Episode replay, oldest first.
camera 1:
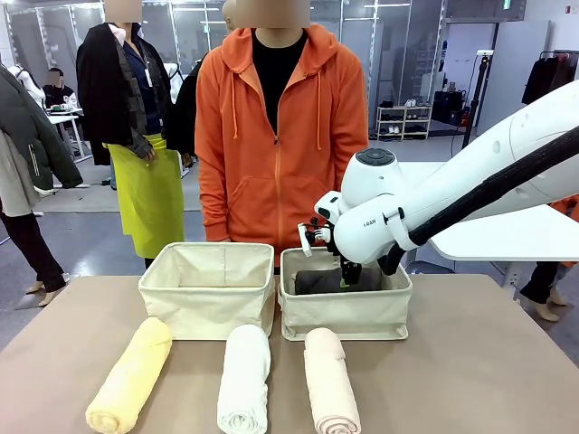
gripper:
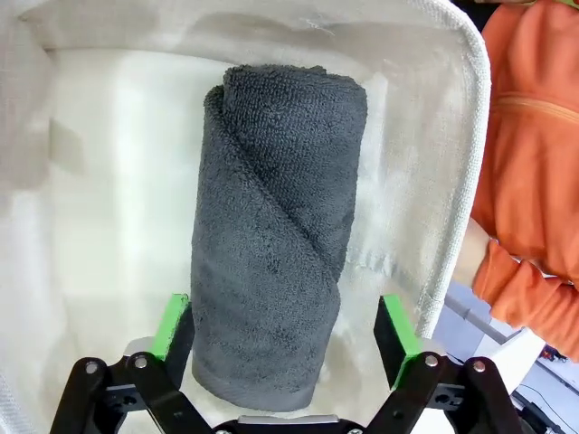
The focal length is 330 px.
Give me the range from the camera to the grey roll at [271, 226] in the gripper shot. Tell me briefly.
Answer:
About 14.9 centimetres from the camera.
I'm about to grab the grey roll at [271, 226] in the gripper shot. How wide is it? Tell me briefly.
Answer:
About 8.1 centimetres, judging by the image.
